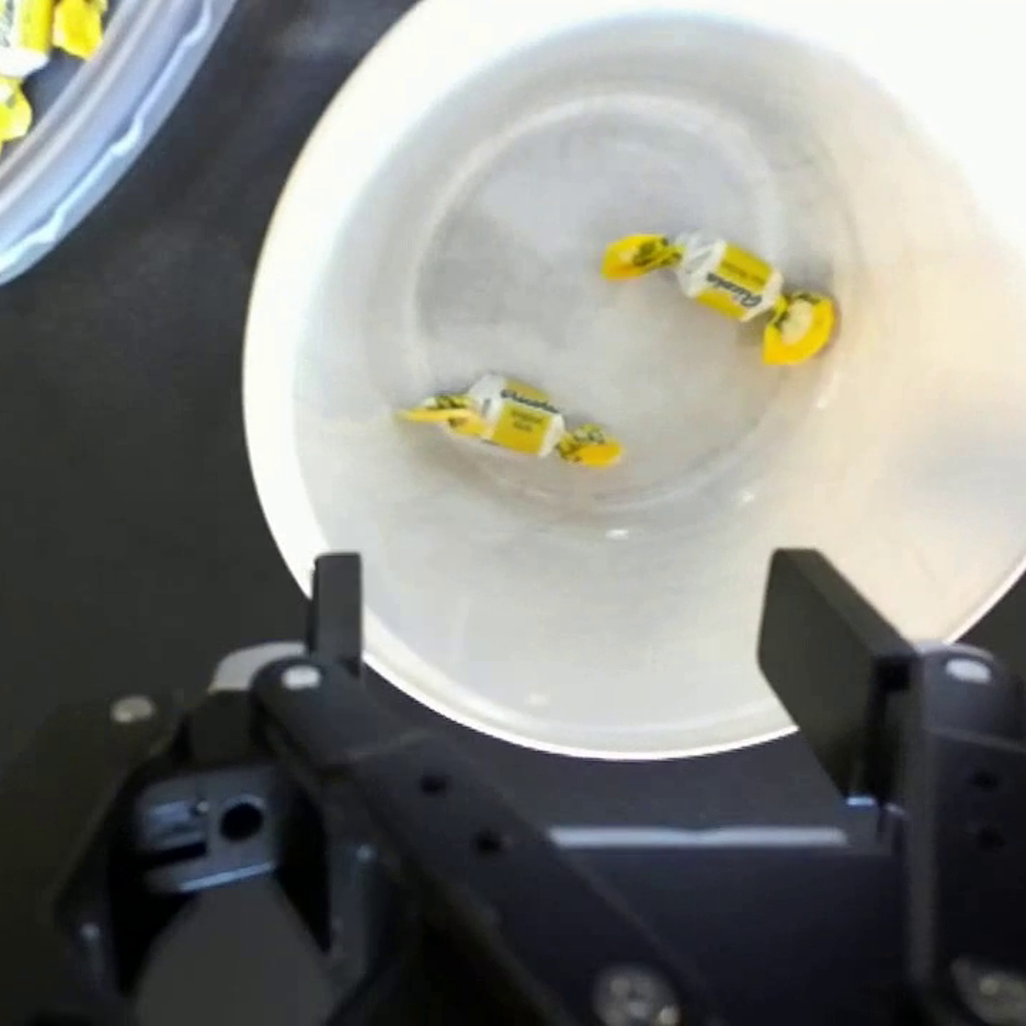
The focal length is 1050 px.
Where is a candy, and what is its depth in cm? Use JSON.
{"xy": [500, 415], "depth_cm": 25.0}
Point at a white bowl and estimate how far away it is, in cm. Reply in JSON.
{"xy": [868, 133], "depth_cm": 20.3}
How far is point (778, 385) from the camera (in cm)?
25.8
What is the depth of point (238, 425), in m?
0.274
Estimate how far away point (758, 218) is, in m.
0.241
